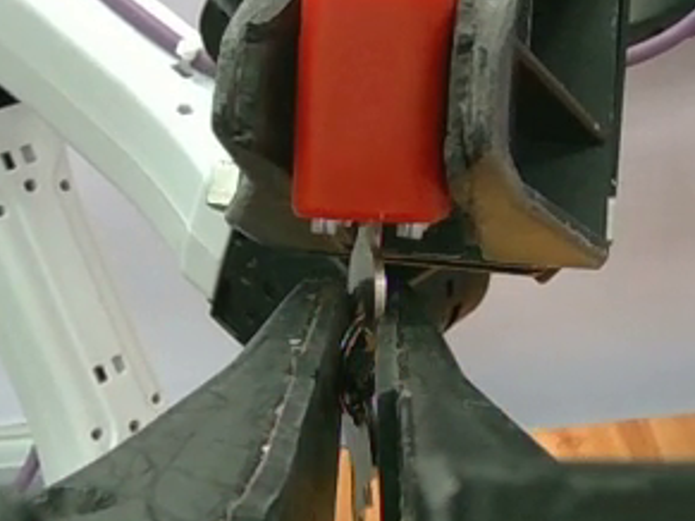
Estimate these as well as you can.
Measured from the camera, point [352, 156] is 11 centimeters away.
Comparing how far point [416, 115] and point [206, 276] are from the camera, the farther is point [206, 276].
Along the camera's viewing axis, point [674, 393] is 83 centimeters out.
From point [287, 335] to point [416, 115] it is 3 centimeters.
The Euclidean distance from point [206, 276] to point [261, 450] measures 26 centimeters.
